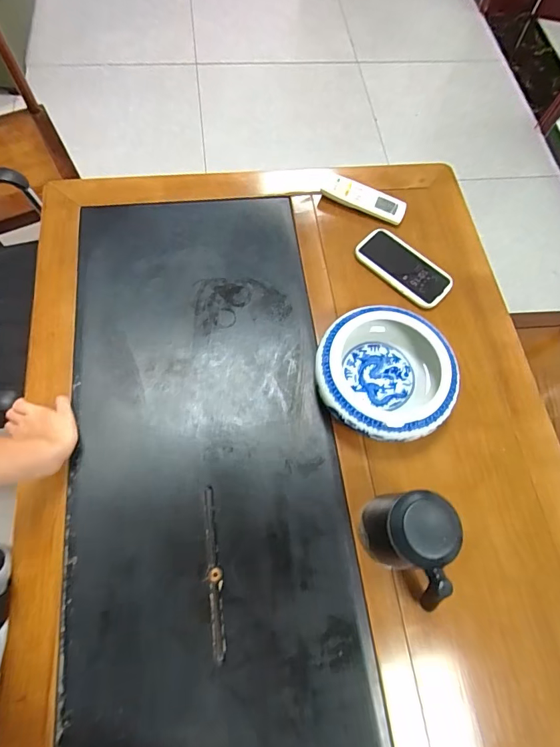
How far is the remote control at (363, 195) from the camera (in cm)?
73.1
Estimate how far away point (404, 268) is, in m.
0.681
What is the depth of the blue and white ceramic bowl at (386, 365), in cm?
59.1
